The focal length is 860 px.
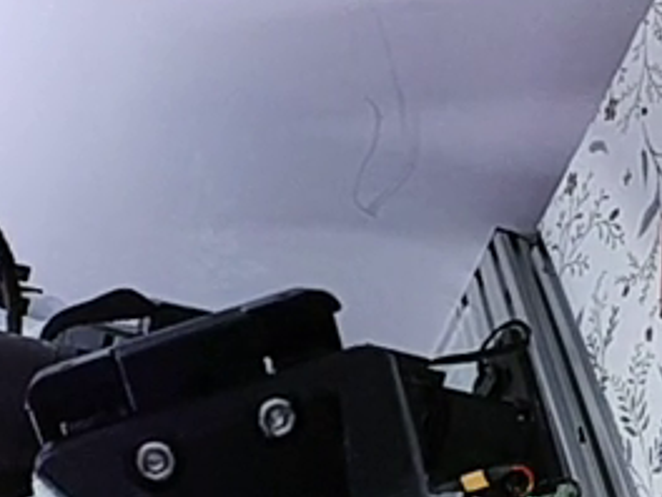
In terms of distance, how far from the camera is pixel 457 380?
0.70m

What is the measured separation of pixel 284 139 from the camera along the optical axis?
68.1cm

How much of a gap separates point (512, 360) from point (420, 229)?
17.0 cm

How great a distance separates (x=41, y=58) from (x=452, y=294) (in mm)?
406

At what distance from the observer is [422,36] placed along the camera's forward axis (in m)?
0.64

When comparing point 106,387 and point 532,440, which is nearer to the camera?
point 106,387

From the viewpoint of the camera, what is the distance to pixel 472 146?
2.243ft

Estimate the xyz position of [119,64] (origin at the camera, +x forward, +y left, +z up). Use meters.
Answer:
(0.642, 0.164, 0.144)

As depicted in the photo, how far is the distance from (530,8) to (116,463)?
569 mm

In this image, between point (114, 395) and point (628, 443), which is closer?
point (114, 395)

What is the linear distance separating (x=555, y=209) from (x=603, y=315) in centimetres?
13.0

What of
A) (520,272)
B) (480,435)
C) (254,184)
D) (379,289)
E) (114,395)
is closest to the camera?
(114,395)

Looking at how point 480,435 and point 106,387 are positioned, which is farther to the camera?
point 480,435

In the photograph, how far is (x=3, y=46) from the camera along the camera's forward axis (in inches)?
24.76

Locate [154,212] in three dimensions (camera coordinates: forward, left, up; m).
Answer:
(0.713, 0.149, 0.032)

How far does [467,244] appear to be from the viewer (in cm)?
73.3

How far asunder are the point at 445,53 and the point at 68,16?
0.942 ft

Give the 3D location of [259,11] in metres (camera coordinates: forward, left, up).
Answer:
(0.624, 0.054, 0.177)

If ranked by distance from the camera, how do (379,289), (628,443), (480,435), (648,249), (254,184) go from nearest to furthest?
(628,443), (648,249), (480,435), (254,184), (379,289)

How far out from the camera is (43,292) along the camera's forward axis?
750 mm

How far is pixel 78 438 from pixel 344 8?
1.757 ft

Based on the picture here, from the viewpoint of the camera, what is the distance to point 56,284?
745 mm

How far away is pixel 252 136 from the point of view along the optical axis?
2.228ft
